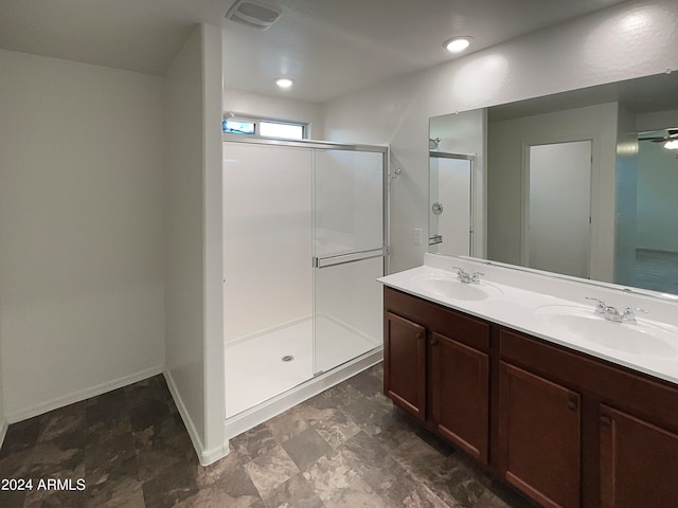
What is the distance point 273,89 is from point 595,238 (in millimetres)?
2765

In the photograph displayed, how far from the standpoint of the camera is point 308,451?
6.64 ft

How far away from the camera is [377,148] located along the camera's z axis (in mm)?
2910

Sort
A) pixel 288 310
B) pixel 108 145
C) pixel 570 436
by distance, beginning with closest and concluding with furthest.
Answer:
pixel 570 436 → pixel 108 145 → pixel 288 310

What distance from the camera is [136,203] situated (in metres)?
2.67

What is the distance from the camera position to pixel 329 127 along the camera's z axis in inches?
144

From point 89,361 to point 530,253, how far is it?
3.19 m

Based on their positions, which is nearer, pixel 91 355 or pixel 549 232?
pixel 549 232

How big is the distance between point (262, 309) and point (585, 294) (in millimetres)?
2775

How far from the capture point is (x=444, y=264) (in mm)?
2582

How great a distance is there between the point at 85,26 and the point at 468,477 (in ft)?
10.3

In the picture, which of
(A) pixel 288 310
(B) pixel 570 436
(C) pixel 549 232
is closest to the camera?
(B) pixel 570 436

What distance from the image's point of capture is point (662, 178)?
165 centimetres

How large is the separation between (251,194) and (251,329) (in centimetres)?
138

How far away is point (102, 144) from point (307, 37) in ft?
5.48

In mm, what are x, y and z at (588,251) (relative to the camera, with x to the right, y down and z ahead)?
(1378, -15, 1906)

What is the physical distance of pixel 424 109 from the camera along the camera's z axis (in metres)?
2.62

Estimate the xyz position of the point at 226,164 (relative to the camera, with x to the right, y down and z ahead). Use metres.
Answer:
(-1.06, -0.84, 3.24)

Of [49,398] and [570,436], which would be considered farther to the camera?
[49,398]

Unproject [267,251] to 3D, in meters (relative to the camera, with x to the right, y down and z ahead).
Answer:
(-0.74, -0.03, 3.57)

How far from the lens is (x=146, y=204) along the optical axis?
2715mm

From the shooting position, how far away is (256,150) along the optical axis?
11.2ft
